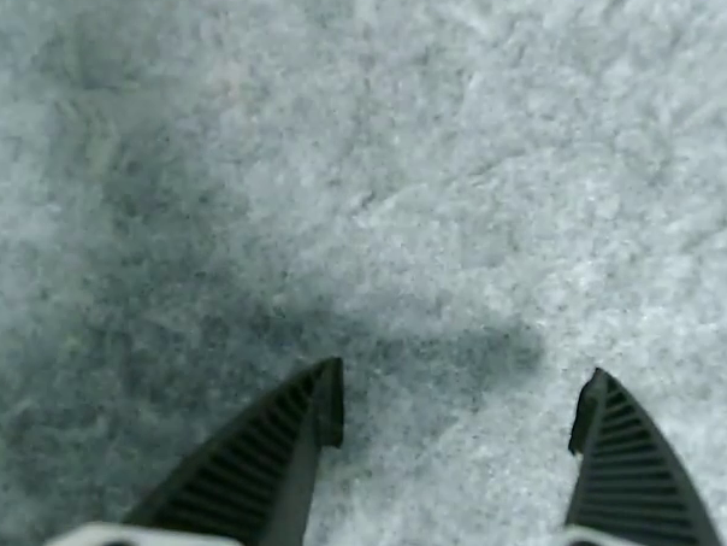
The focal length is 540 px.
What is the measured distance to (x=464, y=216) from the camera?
0.460 ft

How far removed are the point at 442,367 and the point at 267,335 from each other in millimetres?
44

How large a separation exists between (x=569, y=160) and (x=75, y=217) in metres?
0.129

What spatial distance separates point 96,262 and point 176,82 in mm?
51

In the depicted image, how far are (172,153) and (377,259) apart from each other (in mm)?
60

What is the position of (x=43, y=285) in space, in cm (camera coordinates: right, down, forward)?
(-8.0, 0.3, 14.0)

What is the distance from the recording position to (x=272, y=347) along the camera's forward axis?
0.136 meters

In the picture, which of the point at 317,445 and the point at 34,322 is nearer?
the point at 317,445

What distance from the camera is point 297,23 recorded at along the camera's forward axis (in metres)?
0.148

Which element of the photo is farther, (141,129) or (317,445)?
(141,129)

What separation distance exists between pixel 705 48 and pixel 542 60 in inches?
1.81

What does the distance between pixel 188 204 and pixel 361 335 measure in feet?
0.183

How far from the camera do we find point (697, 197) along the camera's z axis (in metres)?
0.140

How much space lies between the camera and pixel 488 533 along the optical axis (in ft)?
0.424

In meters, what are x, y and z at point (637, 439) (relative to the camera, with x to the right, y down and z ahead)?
(0.050, 0.030, 0.097)

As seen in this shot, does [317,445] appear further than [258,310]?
No

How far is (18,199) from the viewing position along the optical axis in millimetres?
143

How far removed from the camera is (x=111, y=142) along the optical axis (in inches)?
5.68

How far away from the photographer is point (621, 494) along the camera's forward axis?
0.086m

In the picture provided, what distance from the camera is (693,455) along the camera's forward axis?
131mm

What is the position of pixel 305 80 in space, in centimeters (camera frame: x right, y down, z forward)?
(-1.6, -5.1, 14.6)
